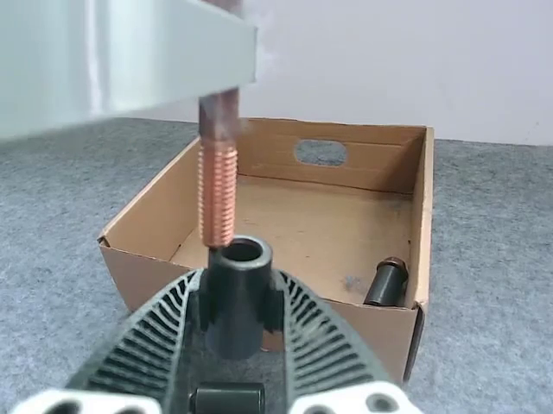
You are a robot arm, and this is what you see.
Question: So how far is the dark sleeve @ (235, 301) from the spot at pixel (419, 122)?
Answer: Somewhere around 0.389 metres.

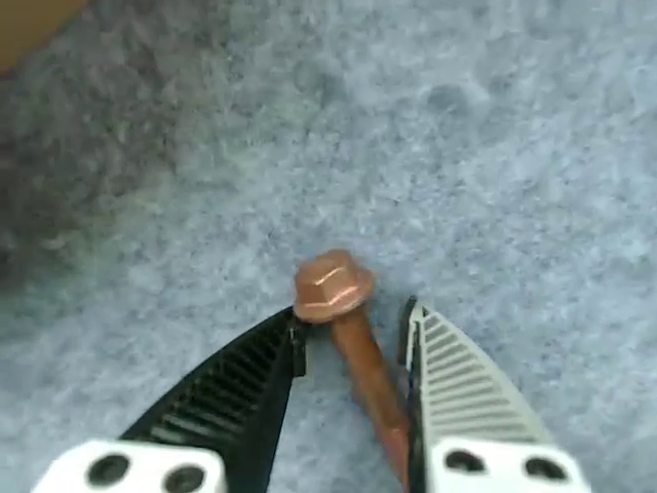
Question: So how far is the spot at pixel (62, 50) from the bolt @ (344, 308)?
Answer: Somewhere around 0.081 metres.

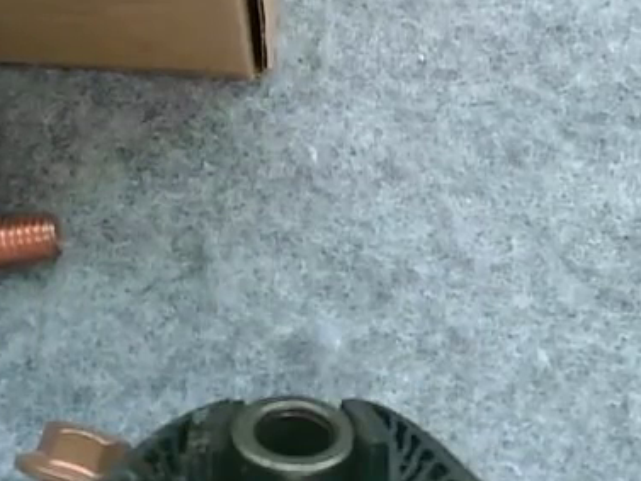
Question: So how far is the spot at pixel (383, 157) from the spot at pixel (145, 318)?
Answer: Somewhere around 0.061 metres.

